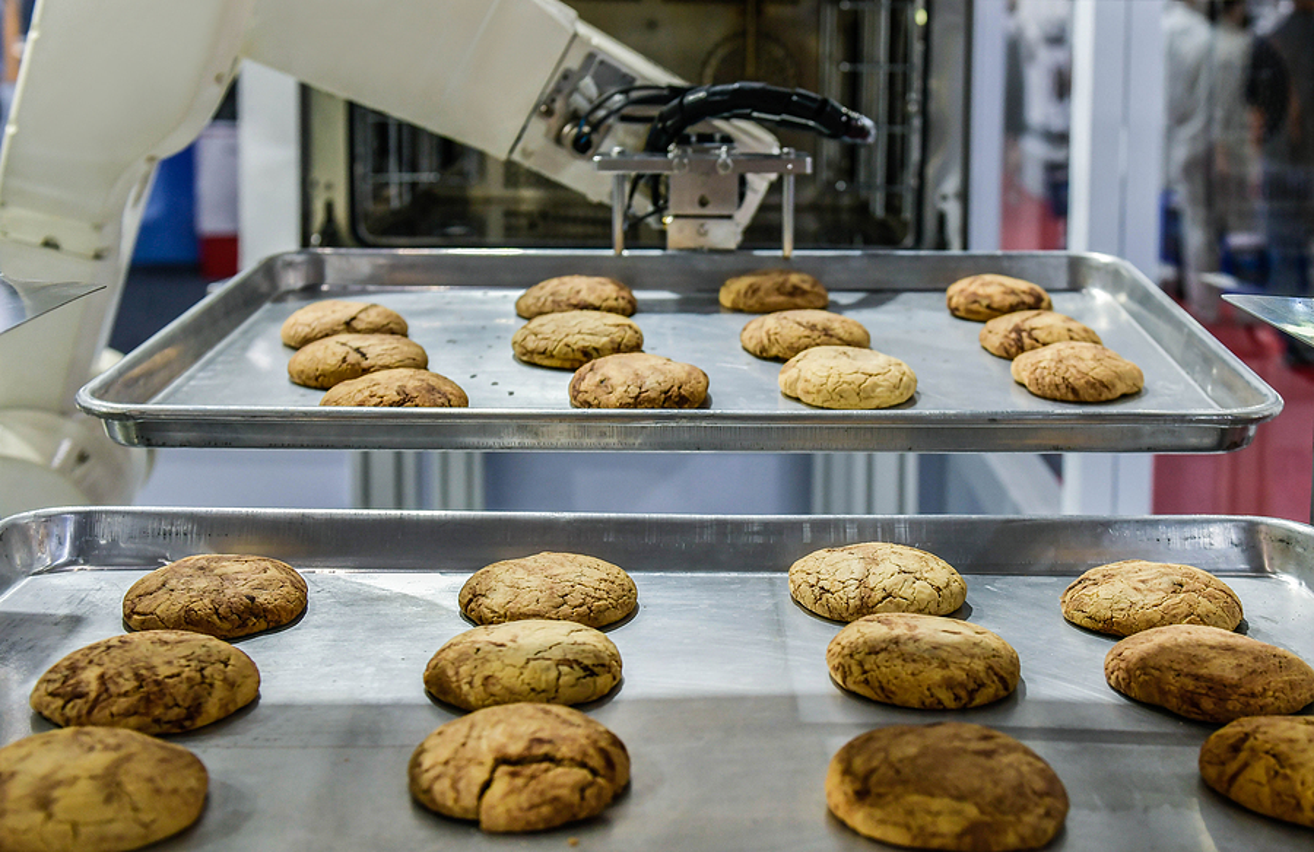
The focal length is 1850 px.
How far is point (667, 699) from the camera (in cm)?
70.9
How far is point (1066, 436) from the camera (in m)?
0.745
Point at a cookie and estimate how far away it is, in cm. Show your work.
Location: (148, 683)
Opposite edges: (34, 692), (259, 674)
Span in the image = sqrt((259 - 34)**2 + (692 - 674)**2) = 226 px
Actual span ~ 8.4 cm
Depth = focal length * actual span / span in the image = 1850 * 8.4 / 226 = 68.8 cm
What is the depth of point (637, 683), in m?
0.722
